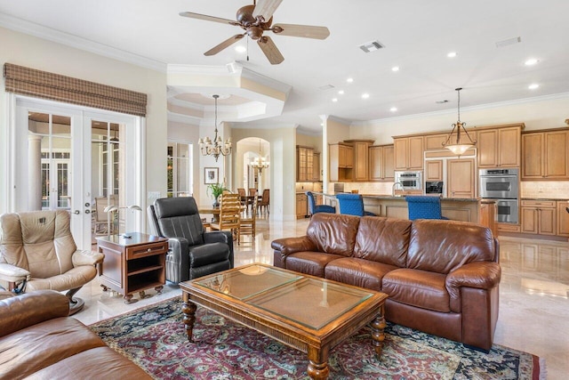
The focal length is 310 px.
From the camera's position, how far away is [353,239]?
3.48m

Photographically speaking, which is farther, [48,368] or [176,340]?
[176,340]

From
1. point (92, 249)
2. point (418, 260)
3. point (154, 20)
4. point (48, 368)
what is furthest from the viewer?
point (92, 249)

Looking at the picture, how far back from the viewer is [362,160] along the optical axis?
892 centimetres

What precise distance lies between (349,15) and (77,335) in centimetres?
373

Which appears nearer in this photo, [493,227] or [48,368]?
[48,368]

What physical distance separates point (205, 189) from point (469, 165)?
21.4 ft

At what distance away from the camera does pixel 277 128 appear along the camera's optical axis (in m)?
9.84

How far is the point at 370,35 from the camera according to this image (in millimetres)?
3891

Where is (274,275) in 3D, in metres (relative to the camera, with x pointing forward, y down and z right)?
(2.72, 0.76, -0.09)

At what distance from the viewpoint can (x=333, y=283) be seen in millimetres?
2471

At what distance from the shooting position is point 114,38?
3947 millimetres

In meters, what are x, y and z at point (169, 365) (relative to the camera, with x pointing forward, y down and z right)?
(2.06, 1.18, -0.77)

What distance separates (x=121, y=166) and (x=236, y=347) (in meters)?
3.39

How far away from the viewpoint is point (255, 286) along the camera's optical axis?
2.43 metres

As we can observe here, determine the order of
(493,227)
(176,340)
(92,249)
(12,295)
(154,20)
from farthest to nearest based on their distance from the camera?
1. (493,227)
2. (92,249)
3. (154,20)
4. (176,340)
5. (12,295)

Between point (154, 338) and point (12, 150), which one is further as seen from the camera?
point (12, 150)

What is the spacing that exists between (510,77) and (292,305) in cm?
587

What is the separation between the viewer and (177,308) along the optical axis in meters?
2.99

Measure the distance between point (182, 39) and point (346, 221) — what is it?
3.12m

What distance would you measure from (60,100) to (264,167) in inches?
390

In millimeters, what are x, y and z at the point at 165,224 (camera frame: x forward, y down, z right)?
(3770, 426, -1457)

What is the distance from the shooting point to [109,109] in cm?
421
